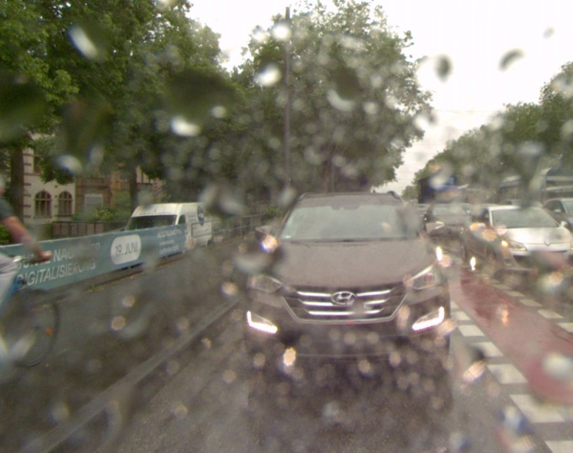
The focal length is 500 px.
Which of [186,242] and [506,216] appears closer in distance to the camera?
[506,216]

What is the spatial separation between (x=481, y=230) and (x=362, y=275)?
693 centimetres

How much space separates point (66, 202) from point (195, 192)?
1555 cm

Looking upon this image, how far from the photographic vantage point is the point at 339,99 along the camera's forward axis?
3386 cm

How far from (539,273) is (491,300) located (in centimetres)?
155

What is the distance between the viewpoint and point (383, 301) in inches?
157

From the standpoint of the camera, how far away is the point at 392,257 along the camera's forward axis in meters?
4.90

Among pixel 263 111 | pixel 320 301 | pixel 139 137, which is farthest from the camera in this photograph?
pixel 263 111

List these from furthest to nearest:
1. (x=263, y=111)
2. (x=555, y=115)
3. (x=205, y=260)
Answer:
1. (x=555, y=115)
2. (x=263, y=111)
3. (x=205, y=260)

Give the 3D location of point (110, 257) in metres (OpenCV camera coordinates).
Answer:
(-3.12, 0.55, 9.85)

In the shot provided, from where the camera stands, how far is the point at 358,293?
3.98 metres

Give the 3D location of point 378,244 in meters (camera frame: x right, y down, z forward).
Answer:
(1.10, 0.21, 5.62)

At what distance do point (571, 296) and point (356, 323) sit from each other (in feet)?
19.9

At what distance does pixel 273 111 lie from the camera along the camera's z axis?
36.7m

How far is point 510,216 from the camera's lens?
10363 millimetres

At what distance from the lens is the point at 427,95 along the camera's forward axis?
134ft

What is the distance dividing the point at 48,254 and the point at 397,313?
5890 mm

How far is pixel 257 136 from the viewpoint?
45.1 metres

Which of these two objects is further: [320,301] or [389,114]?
[389,114]

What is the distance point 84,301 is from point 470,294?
644 cm

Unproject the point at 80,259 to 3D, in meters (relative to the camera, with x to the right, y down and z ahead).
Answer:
(-3.26, 0.52, 8.85)

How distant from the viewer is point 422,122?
4719cm

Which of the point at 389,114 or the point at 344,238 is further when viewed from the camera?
the point at 389,114
